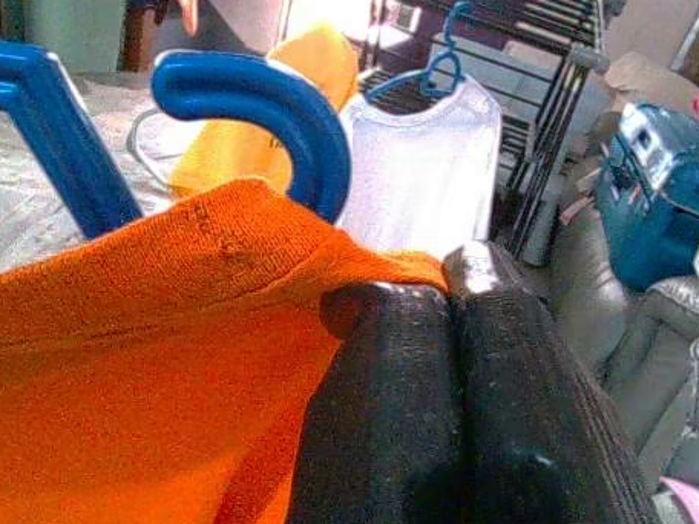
Query: Point (x=652, y=357) vs point (x=325, y=124): how much deeper into the scene is the first?
Result: 91.9 centimeters.
Query: The dark blue bag located at (x=681, y=199) vs point (x=115, y=492): how much deeper into the scene is the first?
Result: 92.5 centimeters.
Query: Point (x=183, y=175) vs point (x=486, y=353): how much deeper into the scene is the first?
Result: 79.4 centimeters.
Query: Point (x=426, y=175) vs point (x=40, y=402): how much deeper into the scene is the first?
Result: 81.3 centimeters.
Query: What's the length of the vector from point (x=325, y=124) to the dark blue bag located at (x=681, y=199)?
Result: 111.1 centimeters.
Query: Any idea how far point (x=652, y=357) is from point (x=486, y=353)?
Result: 108.3 centimeters.
